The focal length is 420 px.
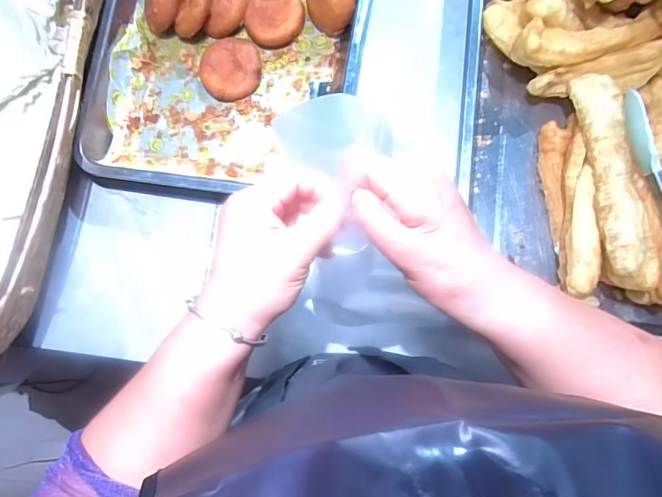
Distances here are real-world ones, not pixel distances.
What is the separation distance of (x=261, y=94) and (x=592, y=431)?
53.6 centimetres

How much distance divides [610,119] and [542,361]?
33.7cm

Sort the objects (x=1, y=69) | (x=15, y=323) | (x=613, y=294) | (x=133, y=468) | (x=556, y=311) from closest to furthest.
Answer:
1. (x=133, y=468)
2. (x=556, y=311)
3. (x=15, y=323)
4. (x=613, y=294)
5. (x=1, y=69)

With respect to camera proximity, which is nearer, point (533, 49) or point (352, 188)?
point (352, 188)

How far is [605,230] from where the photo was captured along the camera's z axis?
46.7 centimetres

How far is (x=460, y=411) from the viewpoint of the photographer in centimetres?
19.6

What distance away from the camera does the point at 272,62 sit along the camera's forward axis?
59.4cm

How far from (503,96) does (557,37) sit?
7.8cm

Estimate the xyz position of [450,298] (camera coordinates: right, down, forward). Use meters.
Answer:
(0.079, 0.034, 0.289)

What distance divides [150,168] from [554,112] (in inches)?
20.47

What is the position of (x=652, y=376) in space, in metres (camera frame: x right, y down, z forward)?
(0.195, 0.079, 0.271)

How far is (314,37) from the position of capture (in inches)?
23.47

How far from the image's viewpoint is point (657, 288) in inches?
18.34

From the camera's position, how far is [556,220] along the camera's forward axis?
0.521 meters

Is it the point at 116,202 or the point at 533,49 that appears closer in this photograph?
the point at 533,49

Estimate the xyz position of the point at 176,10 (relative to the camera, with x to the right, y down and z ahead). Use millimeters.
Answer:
(-207, -314, 563)

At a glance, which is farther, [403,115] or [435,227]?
[403,115]

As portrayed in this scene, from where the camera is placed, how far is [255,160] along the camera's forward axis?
57.2cm

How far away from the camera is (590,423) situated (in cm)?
19.0

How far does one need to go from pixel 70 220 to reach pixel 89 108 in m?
0.152

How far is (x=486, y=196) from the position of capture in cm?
54.1

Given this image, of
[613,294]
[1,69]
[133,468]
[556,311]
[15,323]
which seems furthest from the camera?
[1,69]

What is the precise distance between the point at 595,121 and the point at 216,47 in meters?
0.467
